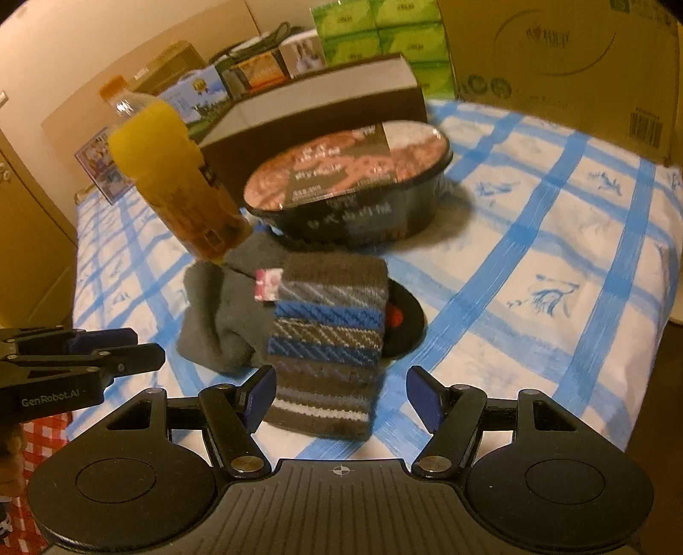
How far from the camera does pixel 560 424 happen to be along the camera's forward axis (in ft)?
0.217

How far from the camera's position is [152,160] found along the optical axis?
0.264m

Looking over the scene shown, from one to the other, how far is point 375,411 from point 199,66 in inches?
66.60

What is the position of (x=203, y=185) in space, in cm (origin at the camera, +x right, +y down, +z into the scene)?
(-15.0, -12.0, 31.4)

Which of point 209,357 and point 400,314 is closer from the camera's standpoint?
point 400,314

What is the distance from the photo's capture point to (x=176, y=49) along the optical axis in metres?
1.061

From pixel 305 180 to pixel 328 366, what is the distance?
0.167m

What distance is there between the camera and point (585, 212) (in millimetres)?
264

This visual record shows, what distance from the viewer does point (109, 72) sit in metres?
0.993

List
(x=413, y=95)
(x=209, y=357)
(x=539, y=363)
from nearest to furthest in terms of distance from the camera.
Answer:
(x=539, y=363), (x=209, y=357), (x=413, y=95)

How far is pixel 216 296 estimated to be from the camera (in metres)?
0.310

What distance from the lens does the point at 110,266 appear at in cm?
51.8

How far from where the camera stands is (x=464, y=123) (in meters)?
0.431

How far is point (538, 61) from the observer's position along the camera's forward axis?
0.312m

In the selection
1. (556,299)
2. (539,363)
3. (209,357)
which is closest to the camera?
(539,363)

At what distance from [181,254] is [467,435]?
0.473 meters

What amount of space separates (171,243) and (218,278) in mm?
221

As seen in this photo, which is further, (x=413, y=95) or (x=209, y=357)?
(x=413, y=95)

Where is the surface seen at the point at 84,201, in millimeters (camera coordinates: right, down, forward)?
(-1129, -413, 1028)

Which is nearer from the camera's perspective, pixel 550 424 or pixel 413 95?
pixel 550 424

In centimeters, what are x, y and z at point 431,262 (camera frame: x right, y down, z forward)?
(8.6, -3.1, 29.1)

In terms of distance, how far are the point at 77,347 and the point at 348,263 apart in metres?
0.222

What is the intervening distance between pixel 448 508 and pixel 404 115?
1.225 feet
